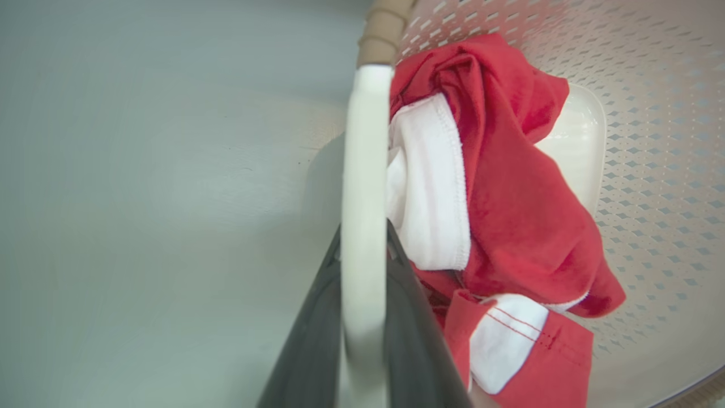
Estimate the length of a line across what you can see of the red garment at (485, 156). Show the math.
Real size ≈ 13.2 cm
Edge pixels: (455, 43), (523, 294)
Size in the image = √((523 - 455)² + (294 - 43)²) = 260 px
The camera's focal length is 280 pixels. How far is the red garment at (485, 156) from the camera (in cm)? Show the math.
Depth = focal length × real size / size in the image = 280 × 13.2 / 260 = 14.2 cm
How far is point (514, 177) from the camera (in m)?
0.13
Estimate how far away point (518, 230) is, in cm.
13.4
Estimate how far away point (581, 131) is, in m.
0.26
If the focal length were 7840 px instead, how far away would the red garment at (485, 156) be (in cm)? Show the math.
Depth = focal length × real size / size in the image = 7840 × 13.2 / 260 = 398.0 cm
